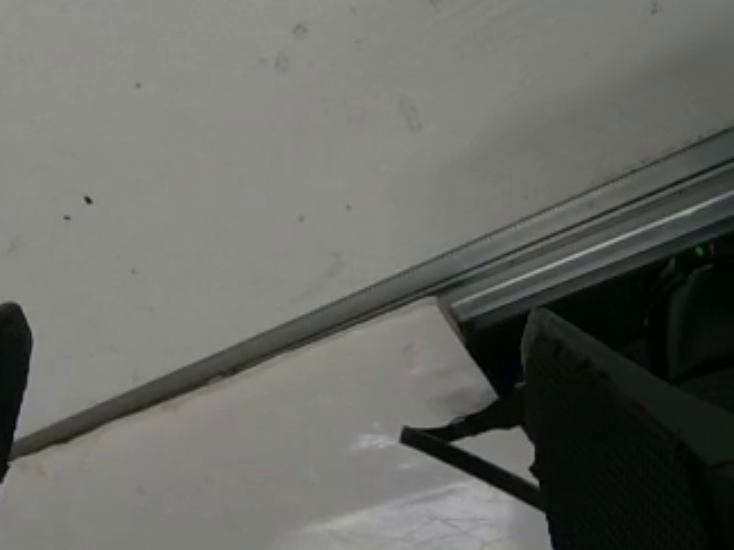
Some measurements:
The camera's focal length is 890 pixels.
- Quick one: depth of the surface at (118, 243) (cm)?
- Looks like 40.1 cm.
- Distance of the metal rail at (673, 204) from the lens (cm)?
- Looks like 33.3 cm.
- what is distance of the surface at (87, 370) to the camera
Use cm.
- 45.4 cm.
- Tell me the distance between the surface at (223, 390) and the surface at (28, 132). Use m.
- They're about 0.153 m apart.
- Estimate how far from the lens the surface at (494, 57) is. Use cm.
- Approximately 31.4 cm.
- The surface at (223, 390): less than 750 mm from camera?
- yes
